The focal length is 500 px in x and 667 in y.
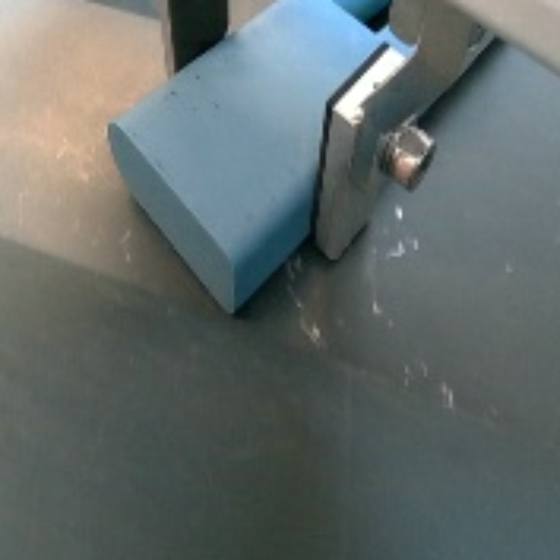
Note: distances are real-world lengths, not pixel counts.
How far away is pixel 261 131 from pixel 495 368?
0.247ft

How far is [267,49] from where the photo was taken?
0.149m

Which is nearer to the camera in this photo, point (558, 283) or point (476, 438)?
point (476, 438)

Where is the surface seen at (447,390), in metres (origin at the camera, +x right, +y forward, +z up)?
(0.041, 0.125, -0.020)

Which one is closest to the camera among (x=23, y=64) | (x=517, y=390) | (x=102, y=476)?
(x=102, y=476)

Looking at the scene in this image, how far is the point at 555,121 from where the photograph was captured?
17.1cm

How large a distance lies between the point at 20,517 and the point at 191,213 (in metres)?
0.061

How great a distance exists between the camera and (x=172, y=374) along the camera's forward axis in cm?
11.9

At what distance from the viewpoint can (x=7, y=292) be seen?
4.79 inches

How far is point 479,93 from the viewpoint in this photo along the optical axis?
174 mm

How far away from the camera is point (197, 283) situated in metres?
0.132

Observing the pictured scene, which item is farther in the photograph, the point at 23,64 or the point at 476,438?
the point at 23,64

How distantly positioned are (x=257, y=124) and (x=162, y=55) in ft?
0.192

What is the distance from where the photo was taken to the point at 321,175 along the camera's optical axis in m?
0.124

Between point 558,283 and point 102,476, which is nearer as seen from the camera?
point 102,476

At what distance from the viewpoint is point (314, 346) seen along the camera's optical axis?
127 millimetres

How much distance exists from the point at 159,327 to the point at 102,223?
3.2cm

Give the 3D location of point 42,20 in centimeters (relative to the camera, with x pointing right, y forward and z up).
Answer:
(-8.9, 17.4, 7.3)

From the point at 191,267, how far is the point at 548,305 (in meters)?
0.096

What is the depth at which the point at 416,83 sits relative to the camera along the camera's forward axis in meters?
0.112

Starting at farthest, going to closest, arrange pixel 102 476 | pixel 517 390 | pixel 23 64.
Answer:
1. pixel 23 64
2. pixel 517 390
3. pixel 102 476

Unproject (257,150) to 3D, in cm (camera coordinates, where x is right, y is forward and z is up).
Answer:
(-0.6, 13.0, 2.6)
